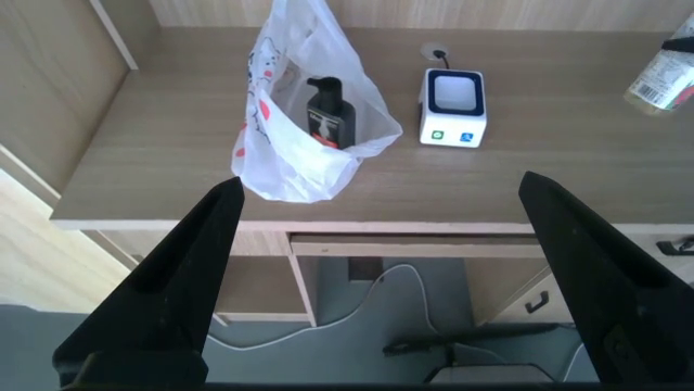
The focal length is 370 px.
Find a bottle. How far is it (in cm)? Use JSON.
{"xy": [331, 112], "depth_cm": 48.6}
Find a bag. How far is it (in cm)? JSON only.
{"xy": [295, 169], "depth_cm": 46.7}
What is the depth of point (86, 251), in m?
0.700
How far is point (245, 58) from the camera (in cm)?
72.2
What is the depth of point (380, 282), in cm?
121.1
